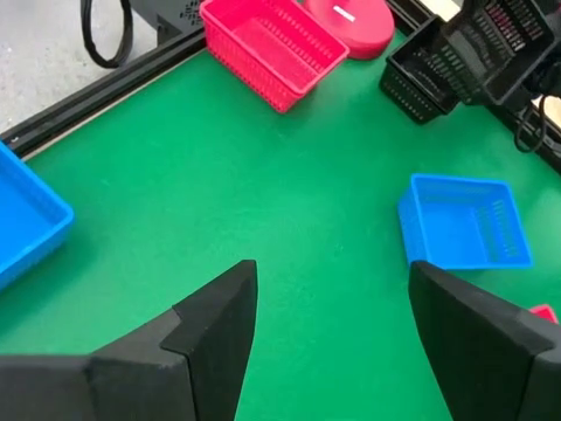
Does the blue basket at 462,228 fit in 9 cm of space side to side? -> nope
